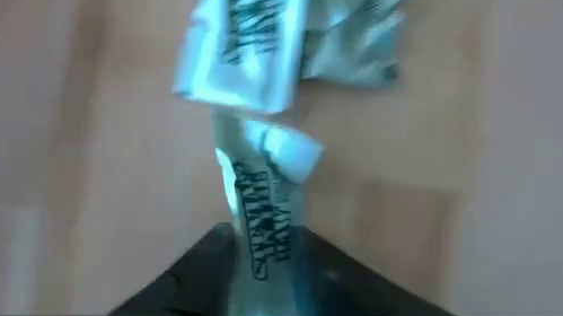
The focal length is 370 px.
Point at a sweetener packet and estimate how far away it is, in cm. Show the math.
Pixel: (239, 61)
Edge pixels: (190, 27), (302, 48)
Size in pixels = √((302 − 190)² + (48 − 27)²) = 114 px
True size ≈ 3.2 cm
Distance = focal length × true size / size in pixels = 370 × 3.2 / 114 = 10.4 cm
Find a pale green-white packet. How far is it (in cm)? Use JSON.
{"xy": [266, 152], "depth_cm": 9.4}
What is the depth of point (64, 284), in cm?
10.0
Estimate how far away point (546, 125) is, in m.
0.104
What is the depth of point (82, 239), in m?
0.101
